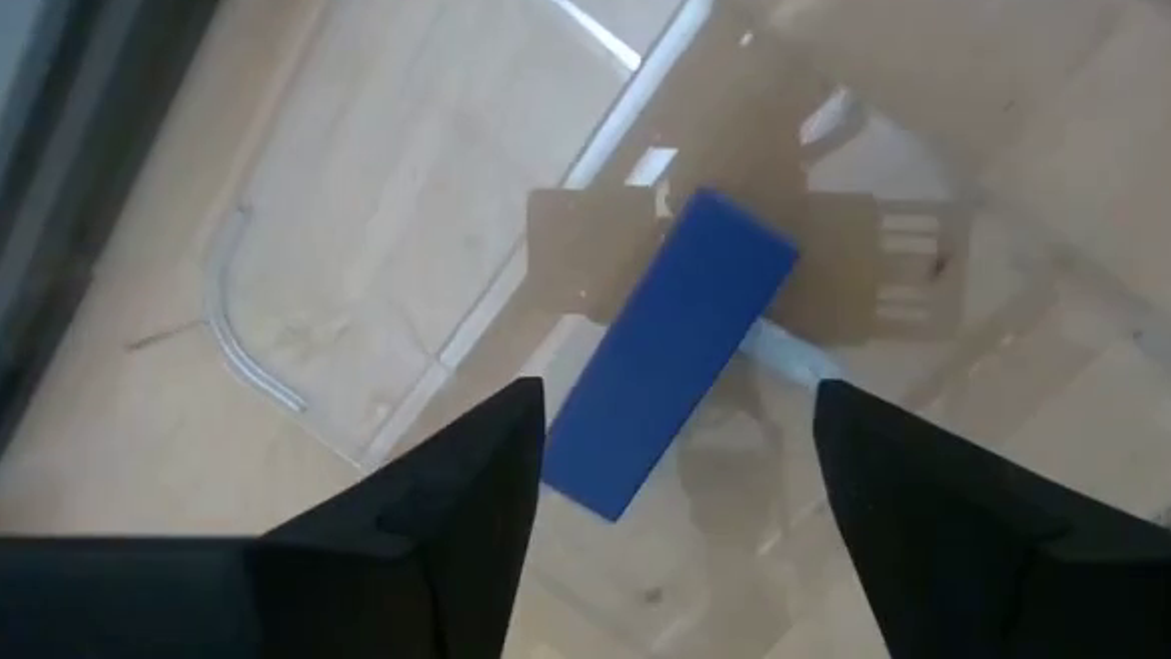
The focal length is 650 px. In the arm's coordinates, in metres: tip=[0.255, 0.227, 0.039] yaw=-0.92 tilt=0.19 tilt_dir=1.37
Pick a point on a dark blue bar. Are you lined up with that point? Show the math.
Dark blue bar: at (665, 347)
Where the gripper would land: (686, 373)
Error right in the image ≈ -0.004 m
Error up in the image ≈ 0.005 m
Image right, in the arm's axes = (cos(yaw), sin(yaw)) = (cos(-0.92), sin(-0.92)) = (0.606, -0.796)
Image up, in the arm's axes = (-sin(yaw), cos(yaw)) = (0.796, 0.606)
Move = error right × image right + error up × image up = -0.004 × (0.606, -0.796) + 0.005 × (0.796, 0.606) = (0.002, 0.006) m
New position = tip + move = (0.255, 0.227) + (0.002, 0.006) = (0.257, 0.233) m
Length of the move = √(0.002² + 0.006²) = 0.006 m
Lined up (within 0.02 m)? 0.006 < 0.02, so yes
